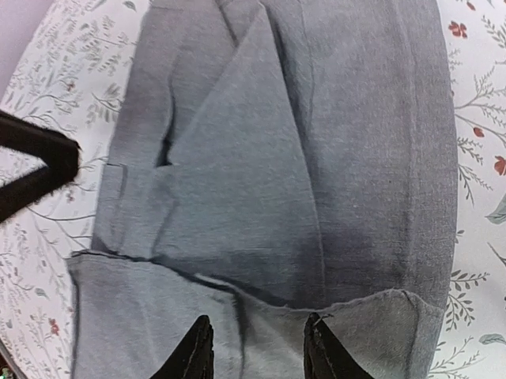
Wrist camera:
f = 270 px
Prompt: My fingers vs the grey cloth seen at (137,307): how far apart, left to right (mm)?
Response: left 79 mm

Prompt: From the fingertips, how far forward (along the gripper axis) is the grey cloth seen at (137,307) (mm)?
Response: 45 mm

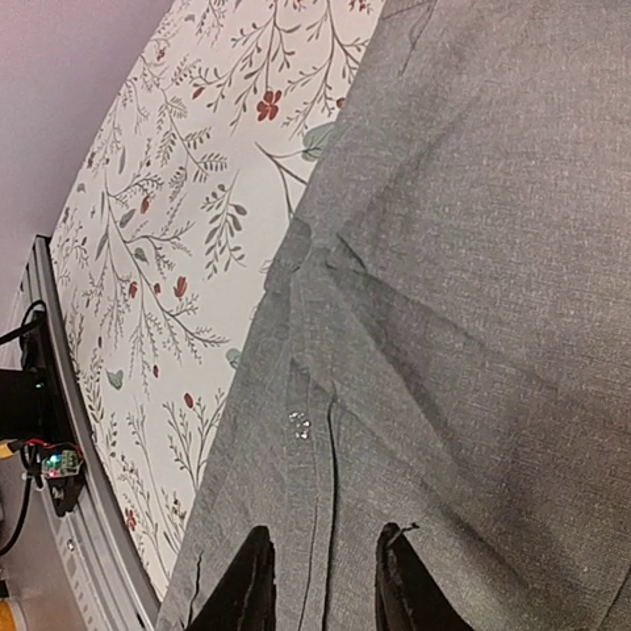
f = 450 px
Prompt: My fingers vs the grey cloth seen at (489,358): how far apart, left to right (mm)?
Response: right 52 mm

Prompt: From the fingertips, how far forward (along the gripper axis) is the grey cloth seen at (489,358) (mm)?
Response: 51 mm

